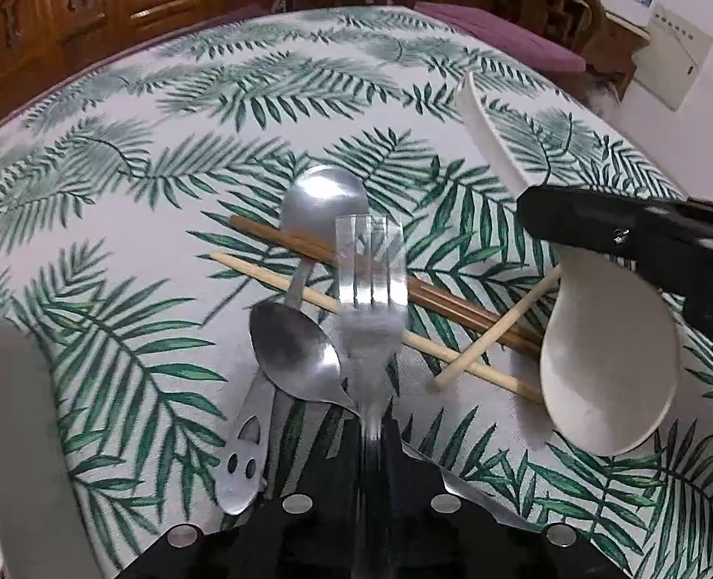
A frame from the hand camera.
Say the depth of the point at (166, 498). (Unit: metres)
0.111 m.
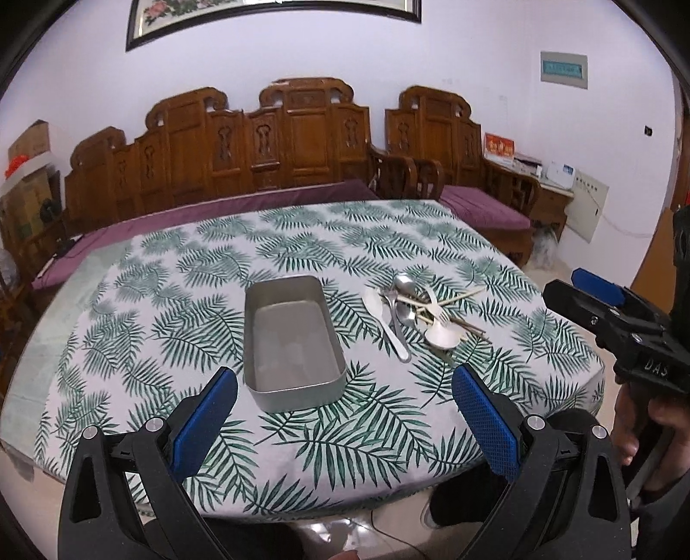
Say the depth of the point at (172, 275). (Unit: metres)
0.528 m.
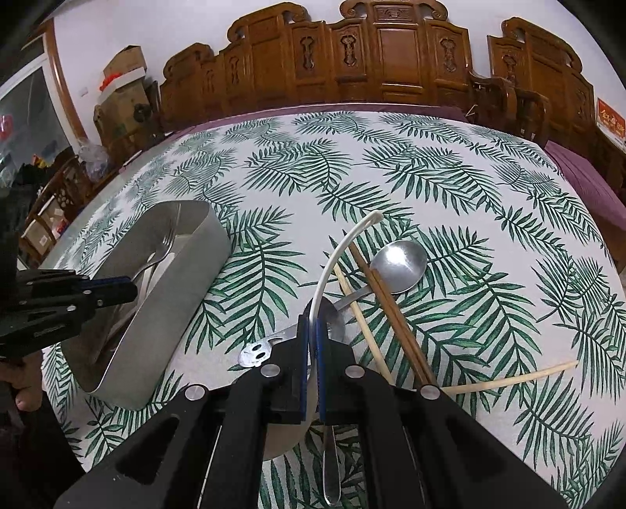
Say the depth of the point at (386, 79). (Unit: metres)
0.851 m.
